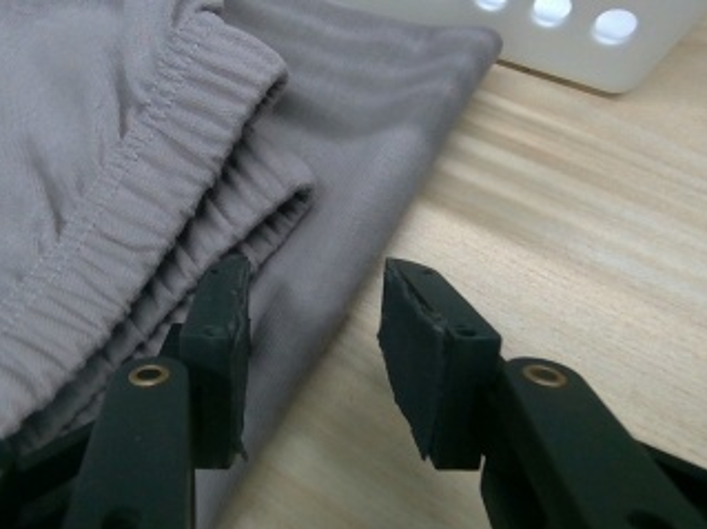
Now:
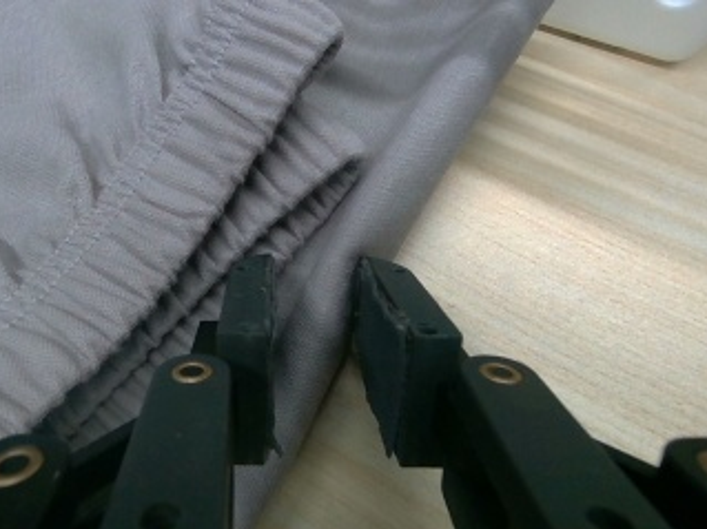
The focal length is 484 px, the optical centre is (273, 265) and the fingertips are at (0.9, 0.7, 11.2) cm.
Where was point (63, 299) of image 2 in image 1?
[24, 331]
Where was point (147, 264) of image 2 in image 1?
[102, 296]
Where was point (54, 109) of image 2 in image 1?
[23, 146]
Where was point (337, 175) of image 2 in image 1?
[289, 204]
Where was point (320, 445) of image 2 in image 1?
[284, 452]
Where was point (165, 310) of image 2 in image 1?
[123, 338]
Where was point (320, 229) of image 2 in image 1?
[273, 255]
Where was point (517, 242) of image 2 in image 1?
[463, 272]
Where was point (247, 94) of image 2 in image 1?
[196, 131]
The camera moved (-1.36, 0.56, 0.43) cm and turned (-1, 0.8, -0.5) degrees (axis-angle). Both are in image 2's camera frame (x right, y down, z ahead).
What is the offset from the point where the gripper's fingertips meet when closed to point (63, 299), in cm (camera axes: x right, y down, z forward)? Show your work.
In image 1: (24, 331)
Lens distortion: small
Without the rotation = (24, 331) rotated by (1, -0.8, 0.5) degrees = (15, 321)
Shift in x = 15 − 63 = -48 px
Pixels from centre = 15 − 273 = -258 px
Depth = (focal length × move right − pixels from centre × move ahead) ÷ shift = (484 × (-1.36) − (-258) × 0.43) ÷ (-48) = (-658.24 − (-110.94)) ÷ (-48) = -547.3 ÷ (-48) = 11.4 cm
Right of the camera = (x − centre x) × depth ÷ focal length = (63 − 273) × 11.4 ÷ 484 = -4.9 cm
Down from the camera = (y − centre y) × depth ÷ focal length = (299 − 265) × 11.4 ÷ 484 = 0.8 cm
Offset = (right, down, depth) − fingertips = (-4.9, 0.8, 11.4) − (0.9, 0.7, 11.2) = (-5.8, 0.1, 0.2) cm
Between the fingers? no
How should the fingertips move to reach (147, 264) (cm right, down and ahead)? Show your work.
In image 1: (102, 296)
Lens distortion: small
Without the rotation = (102, 296) rotated by (1, -0.8, 0.5) degrees = (94, 286)
Shift in x = 94 − 147 = -53 px
Pixels from centre = 94 − 273 = -179 px
Depth = (focal length × move right − pixels from centre × move ahead) ÷ shift = (484 × (-1.36) − (-179) × 0.43) ÷ (-53) = (-658.24 − (-76.97)) ÷ (-53) = -581.27 ÷ (-53) = 11.0 cm
Right of the camera = (x − centre x) × depth ÷ focal length = (147 − 273) × 11.0 ÷ 484 = -2.9 cm
Down from the camera = (y − centre y) × depth ÷ focal length = (264 − 265) × 11.0 ÷ 484 = 0.0 cm
Offset = (right, down, depth) − fingertips = (-2.9, 0.0, 11.0) − (0.9, 0.7, 11.2) = (-3.8, -0.7, -0.2) cm
Between the fingers? maybe
